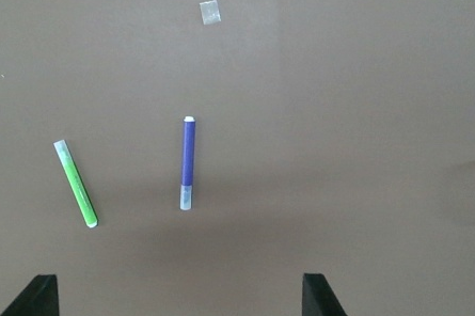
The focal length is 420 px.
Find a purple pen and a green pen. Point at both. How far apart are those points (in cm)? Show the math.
Purple pen: at (188, 163), depth ≈ 58.0 cm
Green pen: at (76, 184), depth ≈ 57.3 cm
Difference across the image ≈ 15.8 cm
Depth difference = 58.0 - 57.3 = 0.7 cm
Straight-line distance = sqrt(difference across the image^2 + depth difference^2) = sqrt(15.8^2 + 0.7^2) = 15.8 cm
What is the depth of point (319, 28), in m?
0.558
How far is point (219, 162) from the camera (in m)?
0.583
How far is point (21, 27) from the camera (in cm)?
55.8
